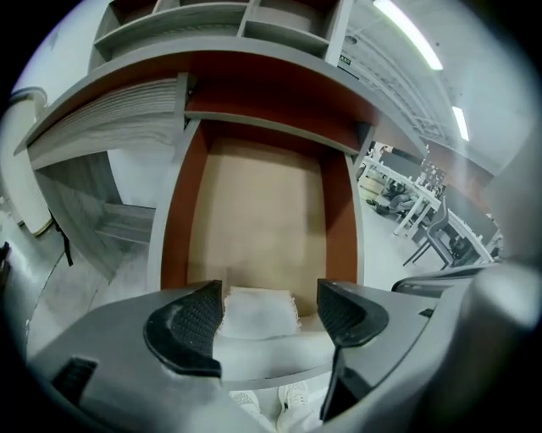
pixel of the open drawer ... (259,203)
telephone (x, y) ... Can't see any telephone.
